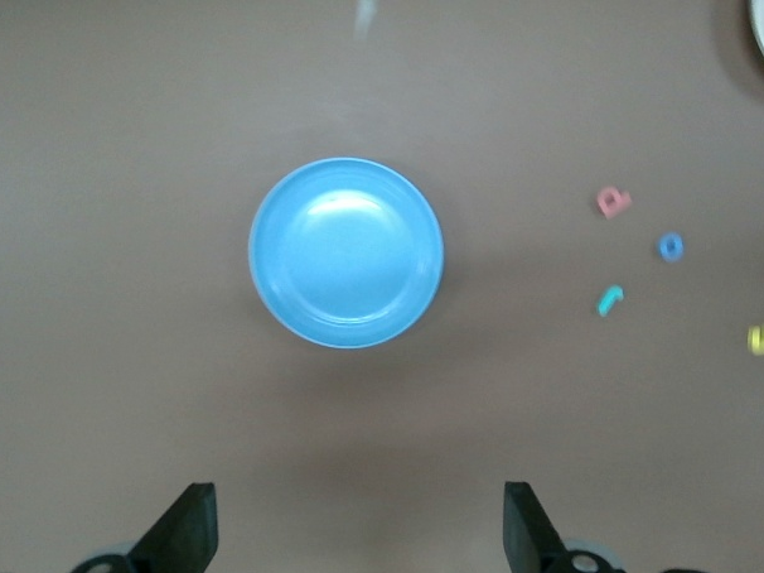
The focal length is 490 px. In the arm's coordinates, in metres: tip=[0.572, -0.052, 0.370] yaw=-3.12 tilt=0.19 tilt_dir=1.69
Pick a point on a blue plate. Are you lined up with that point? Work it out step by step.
Blue plate: at (347, 254)
Spot straight below the gripper: (375, 270)
Error right in the picture ≈ -0.030 m
Error up in the picture ≈ 0.019 m
Picture right, in the arm's axes = (cos(yaw), sin(yaw)) = (cos(-3.12), sin(-3.12)) = (-1.000, -0.022)
Picture up, in the arm's axes = (-sin(yaw), cos(yaw)) = (0.022, -1.000)
Move = error right × picture right + error up × picture up = -0.030 × (-1.000, -0.022) + 0.019 × (0.022, -1.000) = (0.030, -0.018) m
Goal = tip + move = (0.572, -0.052) + (0.030, -0.018) = (0.602, -0.070) m
Length of the move = √(0.030² + (-0.018)²) = 0.035 m
Lined up (within 0.02 m)? 0.035 ≥ 0.02, so no
